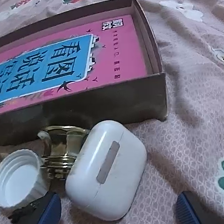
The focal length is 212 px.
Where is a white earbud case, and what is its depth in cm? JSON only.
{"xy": [107, 171], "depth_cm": 11.3}
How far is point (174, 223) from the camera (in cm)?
11.5
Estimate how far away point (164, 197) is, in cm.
12.7
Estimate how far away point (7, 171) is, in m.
0.154
